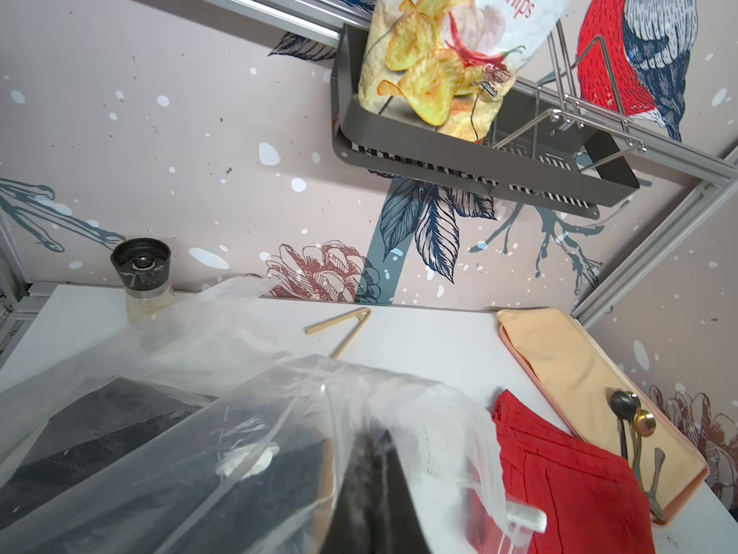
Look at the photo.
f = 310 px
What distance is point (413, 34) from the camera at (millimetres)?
About 265 mm.
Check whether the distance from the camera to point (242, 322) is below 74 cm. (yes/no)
Yes.
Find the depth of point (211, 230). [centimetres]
About 51 cm.
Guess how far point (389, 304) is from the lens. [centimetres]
About 70 cm.
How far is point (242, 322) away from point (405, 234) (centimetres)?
About 33 cm.
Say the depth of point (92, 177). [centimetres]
About 42 cm.
